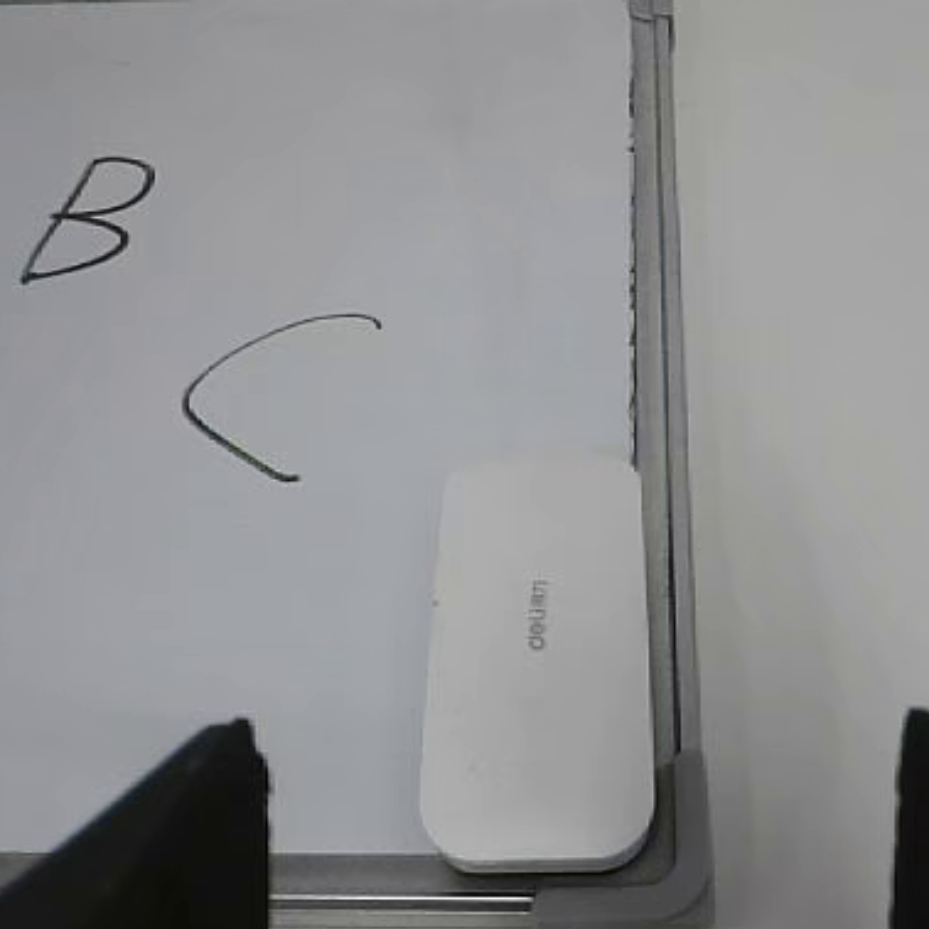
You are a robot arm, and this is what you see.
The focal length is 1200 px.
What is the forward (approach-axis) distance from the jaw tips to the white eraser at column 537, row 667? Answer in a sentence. The approach-axis offset between the TCP and the white eraser at column 537, row 667 is 7.6 inches.
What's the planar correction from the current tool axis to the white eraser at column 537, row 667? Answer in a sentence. In the tool frame, pointing the fingers straight at the white eraser at column 537, row 667 calls for a shift of 0.3 inches left and 3.8 inches down.
